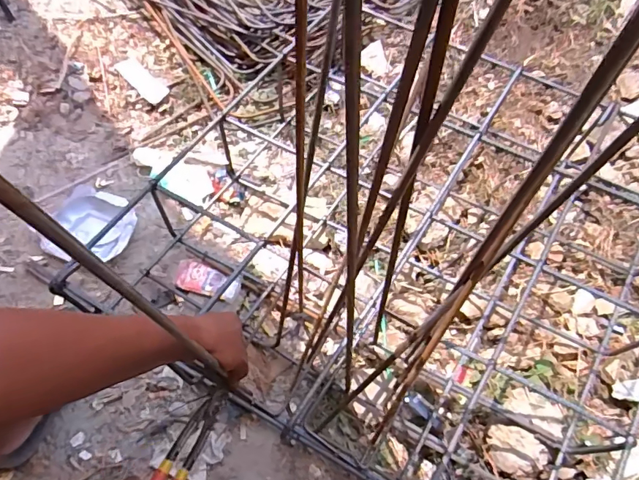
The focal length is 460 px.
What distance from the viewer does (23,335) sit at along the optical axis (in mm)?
334

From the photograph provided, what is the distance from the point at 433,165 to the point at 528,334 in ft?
1.332

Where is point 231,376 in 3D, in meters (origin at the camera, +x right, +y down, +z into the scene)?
(-0.111, 0.172, 0.577)

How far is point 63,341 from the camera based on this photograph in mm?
353

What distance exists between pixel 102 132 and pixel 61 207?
0.671 ft

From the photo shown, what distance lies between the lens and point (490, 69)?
1.119 metres

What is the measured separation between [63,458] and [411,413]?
0.557 m

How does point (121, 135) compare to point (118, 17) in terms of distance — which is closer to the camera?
point (121, 135)

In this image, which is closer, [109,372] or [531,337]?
[109,372]

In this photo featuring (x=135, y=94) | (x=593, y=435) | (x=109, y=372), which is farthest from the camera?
(x=135, y=94)

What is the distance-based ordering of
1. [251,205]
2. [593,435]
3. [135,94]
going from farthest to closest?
1. [135,94]
2. [251,205]
3. [593,435]

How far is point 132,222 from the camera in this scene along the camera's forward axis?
0.880 m

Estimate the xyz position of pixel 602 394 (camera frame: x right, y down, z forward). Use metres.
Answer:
(0.498, 0.272, 0.806)

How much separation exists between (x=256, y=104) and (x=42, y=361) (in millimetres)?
801

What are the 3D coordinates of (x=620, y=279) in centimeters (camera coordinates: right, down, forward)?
(58.3, 7.7, 88.8)

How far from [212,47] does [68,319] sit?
89.1 centimetres

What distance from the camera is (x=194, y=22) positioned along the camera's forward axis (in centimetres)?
108.1

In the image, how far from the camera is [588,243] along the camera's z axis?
921 millimetres

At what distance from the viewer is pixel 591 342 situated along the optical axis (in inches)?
32.91

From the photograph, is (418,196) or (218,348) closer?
(218,348)

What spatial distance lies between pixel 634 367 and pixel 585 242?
0.809 feet

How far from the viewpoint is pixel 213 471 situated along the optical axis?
2.388 feet

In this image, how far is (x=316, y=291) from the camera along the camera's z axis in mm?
876
